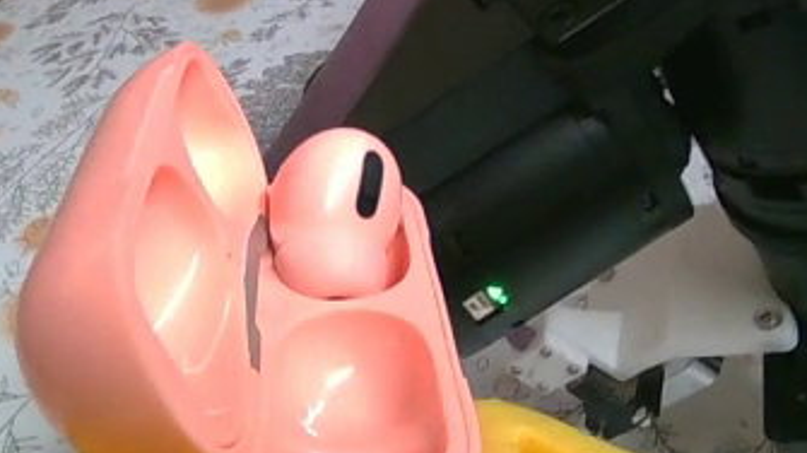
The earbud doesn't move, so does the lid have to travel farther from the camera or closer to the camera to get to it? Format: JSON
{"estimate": "farther"}
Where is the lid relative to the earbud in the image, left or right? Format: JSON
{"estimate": "left"}
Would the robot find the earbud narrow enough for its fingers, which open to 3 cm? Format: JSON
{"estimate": true}
